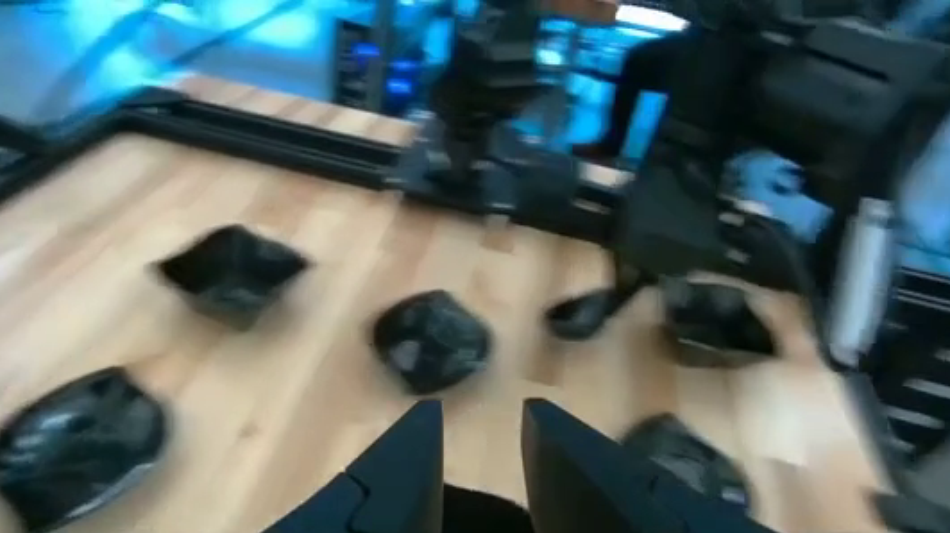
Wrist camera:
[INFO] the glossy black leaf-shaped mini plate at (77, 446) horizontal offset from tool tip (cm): left by 19.8
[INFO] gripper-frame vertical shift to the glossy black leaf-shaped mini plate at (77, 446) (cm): down by 10.7
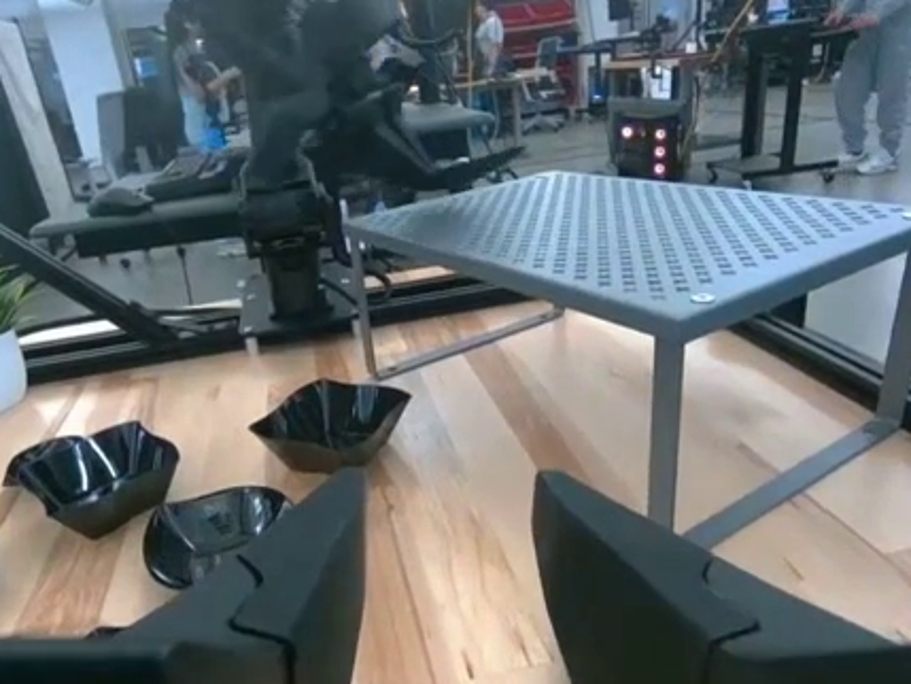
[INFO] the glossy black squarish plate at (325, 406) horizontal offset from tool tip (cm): left by 5.6
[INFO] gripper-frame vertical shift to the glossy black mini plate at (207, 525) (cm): down by 16.7
